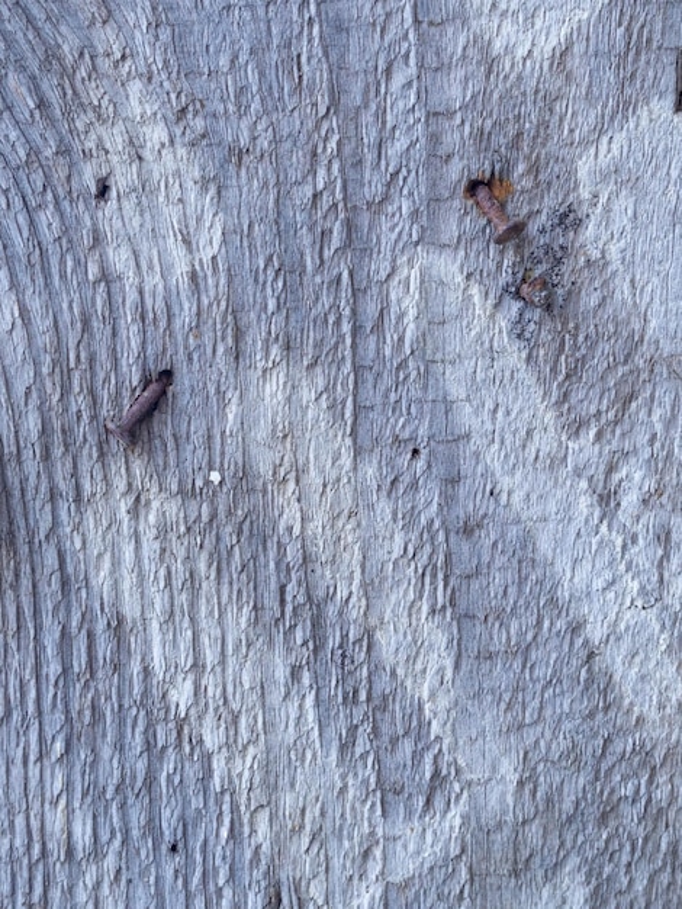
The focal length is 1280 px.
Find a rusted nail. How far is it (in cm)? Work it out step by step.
Position in the image: (140, 408)
Endpoints: (115, 437), (171, 372)
Apparent size = √((171 − 115)² + (437 − 372)²) = 86 px
Actual size ≈ 1.7 cm
Depth = focal length × actual size / apparent size = 1280 × 1.7 / 86 = 25.3 cm
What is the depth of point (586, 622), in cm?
25.4
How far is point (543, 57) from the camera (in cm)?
24.6
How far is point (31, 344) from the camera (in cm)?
25.8
